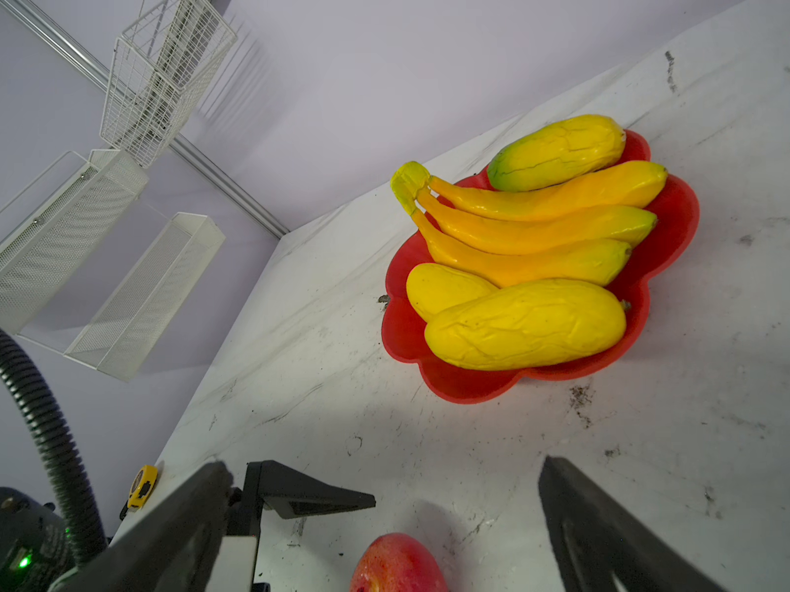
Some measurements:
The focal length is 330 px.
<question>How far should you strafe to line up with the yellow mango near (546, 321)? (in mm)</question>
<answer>right 98</answer>
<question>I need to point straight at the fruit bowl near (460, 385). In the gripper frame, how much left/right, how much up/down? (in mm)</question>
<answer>right 62 and down 85</answer>
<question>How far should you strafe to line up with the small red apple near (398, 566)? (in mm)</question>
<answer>right 12</answer>
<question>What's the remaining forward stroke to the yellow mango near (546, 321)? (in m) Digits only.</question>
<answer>0.101</answer>
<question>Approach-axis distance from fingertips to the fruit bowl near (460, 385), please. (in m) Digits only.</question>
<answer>0.126</answer>
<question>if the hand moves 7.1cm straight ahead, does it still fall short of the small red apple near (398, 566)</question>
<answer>no</answer>
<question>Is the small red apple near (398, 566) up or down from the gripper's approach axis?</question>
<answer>down</answer>
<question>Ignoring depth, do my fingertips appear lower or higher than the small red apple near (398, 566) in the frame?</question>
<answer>higher</answer>
